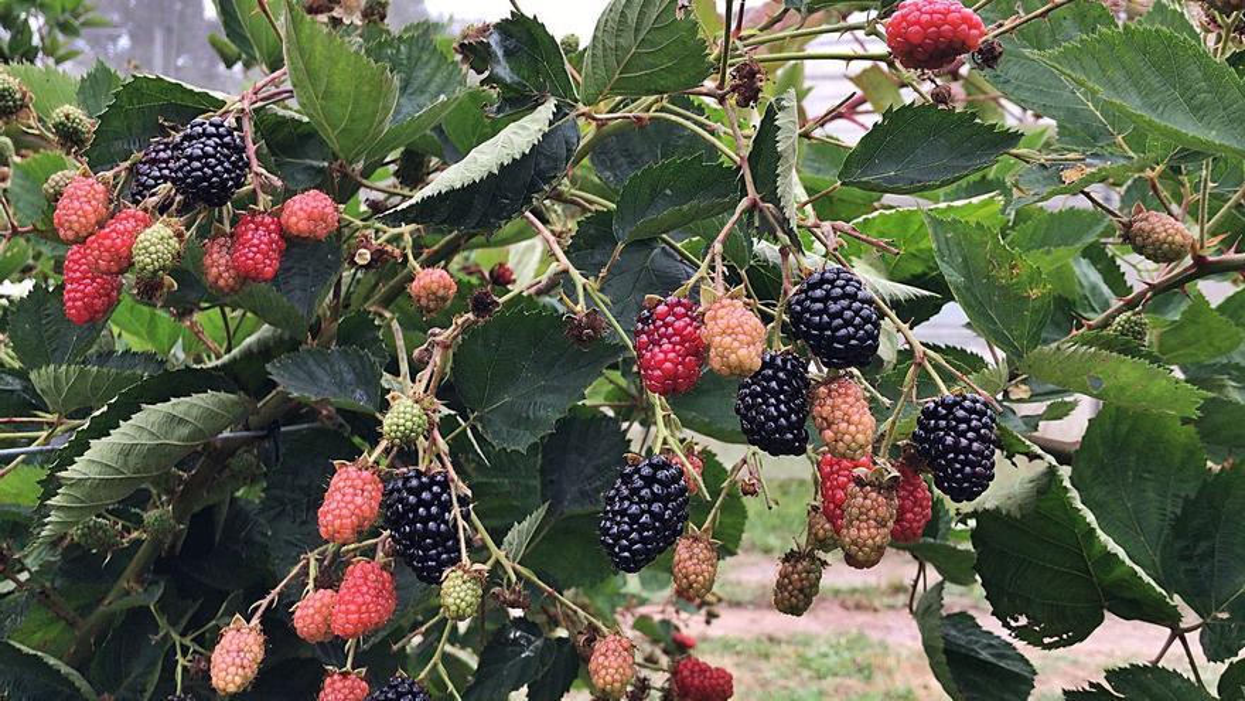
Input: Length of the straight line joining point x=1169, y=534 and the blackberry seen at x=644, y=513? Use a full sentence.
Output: In the real scene, point x=1169, y=534 and the blackberry seen at x=644, y=513 are separated by 18 cm, point to point.
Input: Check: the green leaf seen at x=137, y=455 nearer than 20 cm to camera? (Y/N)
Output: N.
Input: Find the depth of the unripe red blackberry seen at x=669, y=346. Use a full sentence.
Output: Looking through the camera, the unripe red blackberry seen at x=669, y=346 is about 37 cm away.
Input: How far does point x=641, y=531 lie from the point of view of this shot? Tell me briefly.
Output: The distance from the camera to point x=641, y=531 is 38 cm.
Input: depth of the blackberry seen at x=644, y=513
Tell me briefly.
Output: The depth of the blackberry seen at x=644, y=513 is 38 cm.
